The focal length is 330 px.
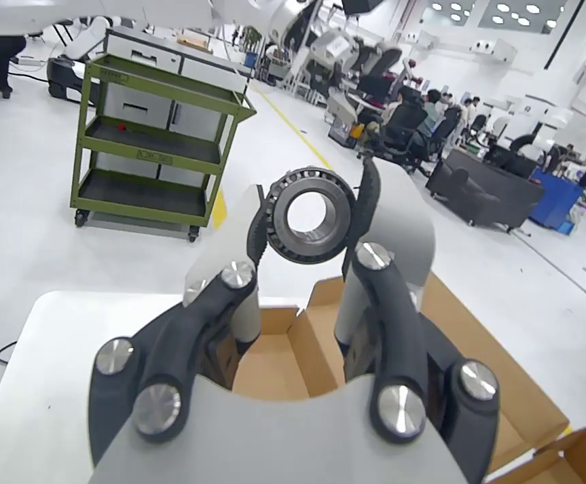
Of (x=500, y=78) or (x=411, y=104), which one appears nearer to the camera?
(x=411, y=104)

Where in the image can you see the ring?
[312,214]

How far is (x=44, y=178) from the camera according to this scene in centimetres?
169.3

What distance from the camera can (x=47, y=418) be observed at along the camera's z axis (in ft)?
1.388

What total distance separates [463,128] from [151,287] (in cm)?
379.6

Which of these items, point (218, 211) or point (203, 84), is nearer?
point (203, 84)

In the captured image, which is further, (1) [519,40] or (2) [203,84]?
(1) [519,40]

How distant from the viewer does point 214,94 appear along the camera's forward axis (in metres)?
1.451

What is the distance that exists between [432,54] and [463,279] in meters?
5.326

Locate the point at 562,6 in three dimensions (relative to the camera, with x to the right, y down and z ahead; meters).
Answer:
(4.411, -3.744, 4.360)

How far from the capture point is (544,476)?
362 mm

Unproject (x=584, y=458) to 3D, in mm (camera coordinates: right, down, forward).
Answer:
(306, 230, 343)

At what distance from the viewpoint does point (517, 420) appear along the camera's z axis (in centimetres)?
46.2

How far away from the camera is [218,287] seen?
0.289ft

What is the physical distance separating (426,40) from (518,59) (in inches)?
65.08

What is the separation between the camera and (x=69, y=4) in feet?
1.123

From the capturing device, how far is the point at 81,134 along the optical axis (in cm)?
129.0

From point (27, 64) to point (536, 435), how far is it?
4.168 m
